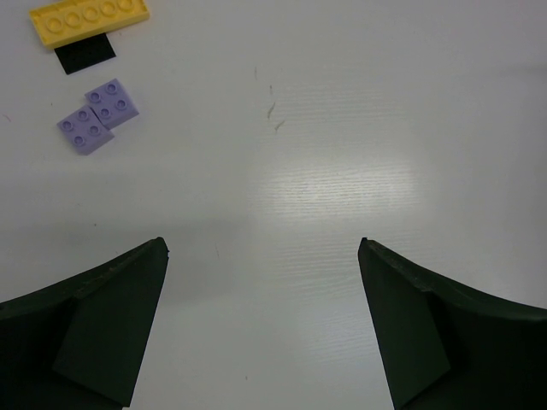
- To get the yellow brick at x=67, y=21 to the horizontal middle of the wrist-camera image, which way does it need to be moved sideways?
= right
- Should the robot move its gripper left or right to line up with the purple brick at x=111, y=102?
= left
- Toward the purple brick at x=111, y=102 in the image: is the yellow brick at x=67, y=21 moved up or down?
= down
